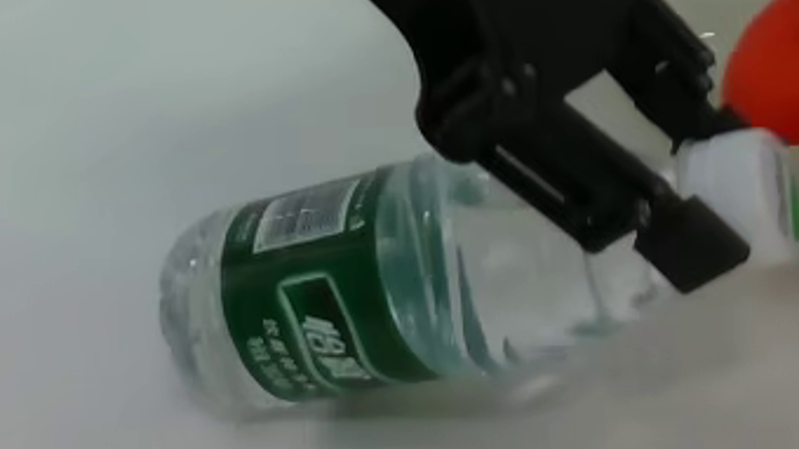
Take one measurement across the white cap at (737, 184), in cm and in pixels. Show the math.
True size: about 3.1 cm
Edges: (724, 137), (761, 266)
Size in pixels = sqrt((761 - 724)^2 + (266 - 137)^2) = 134 px
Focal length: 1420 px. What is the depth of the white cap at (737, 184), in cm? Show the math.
Distance = focal length * true size / size in pixels = 1420 * 3.1 / 134 = 32.9 cm
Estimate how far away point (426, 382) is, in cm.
43.0
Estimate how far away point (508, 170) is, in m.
0.323
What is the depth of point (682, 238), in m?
0.328
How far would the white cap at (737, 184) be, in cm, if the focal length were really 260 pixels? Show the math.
Distance = focal length * true size / size in pixels = 260 * 3.1 / 134 = 6.0 cm
